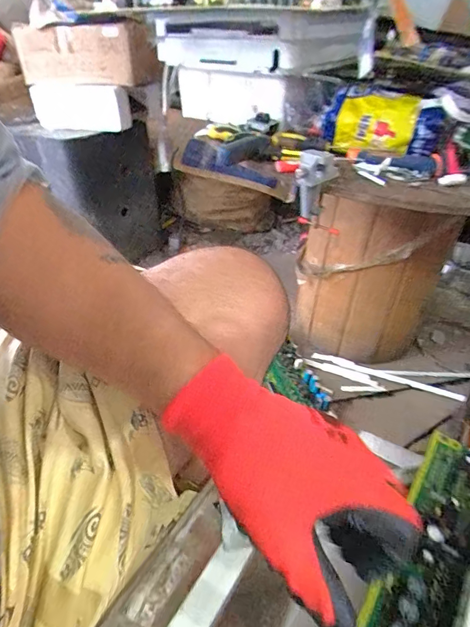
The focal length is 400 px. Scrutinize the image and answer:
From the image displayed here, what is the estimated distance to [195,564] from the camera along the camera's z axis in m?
0.321

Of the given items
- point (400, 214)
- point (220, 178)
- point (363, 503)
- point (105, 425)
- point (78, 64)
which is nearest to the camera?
point (363, 503)

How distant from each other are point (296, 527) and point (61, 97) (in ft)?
3.827

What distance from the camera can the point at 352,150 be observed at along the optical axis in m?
0.575

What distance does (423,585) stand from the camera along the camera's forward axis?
26.6 cm

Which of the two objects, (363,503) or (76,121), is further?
(76,121)

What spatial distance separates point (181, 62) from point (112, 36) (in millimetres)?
331

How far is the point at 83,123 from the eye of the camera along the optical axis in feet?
3.461

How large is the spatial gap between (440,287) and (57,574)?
125.1 centimetres

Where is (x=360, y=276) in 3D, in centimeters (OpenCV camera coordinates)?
(24.9, -7.3, 79.1)

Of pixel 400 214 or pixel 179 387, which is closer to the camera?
pixel 179 387

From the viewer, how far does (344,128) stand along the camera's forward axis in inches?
22.78

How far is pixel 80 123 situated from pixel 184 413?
3.500 feet

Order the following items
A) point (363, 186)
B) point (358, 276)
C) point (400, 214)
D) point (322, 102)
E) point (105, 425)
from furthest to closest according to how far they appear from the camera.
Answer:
point (358, 276), point (400, 214), point (322, 102), point (363, 186), point (105, 425)

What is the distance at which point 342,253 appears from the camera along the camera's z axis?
2.599 ft

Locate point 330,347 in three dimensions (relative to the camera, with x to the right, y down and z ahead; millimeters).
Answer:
(225, 81, 934)

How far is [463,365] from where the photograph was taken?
38.22 inches

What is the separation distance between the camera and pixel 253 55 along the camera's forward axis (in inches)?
23.93

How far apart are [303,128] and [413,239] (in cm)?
30.5

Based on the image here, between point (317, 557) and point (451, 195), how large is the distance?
1.453 feet

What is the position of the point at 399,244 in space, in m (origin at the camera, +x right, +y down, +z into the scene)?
(0.310, -0.129, 0.750)

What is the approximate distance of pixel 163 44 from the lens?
27.79 inches

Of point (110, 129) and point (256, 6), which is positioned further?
point (110, 129)
